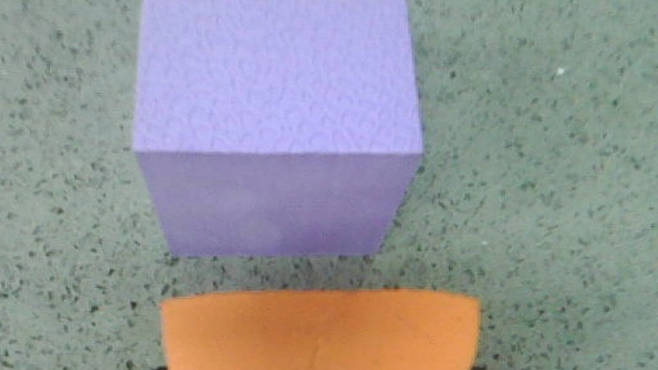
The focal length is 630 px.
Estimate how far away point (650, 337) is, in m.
0.184
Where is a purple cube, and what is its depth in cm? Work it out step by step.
Pixel: (280, 144)
Opposite edges: (135, 120), (418, 120)
Apparent size = 418 − 135 = 283 px
True size ≈ 5.9 cm
Distance = focal length × true size / apparent size = 630 × 5.9 / 283 = 13.1 cm
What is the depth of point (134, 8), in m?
0.212
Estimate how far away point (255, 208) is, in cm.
15.2
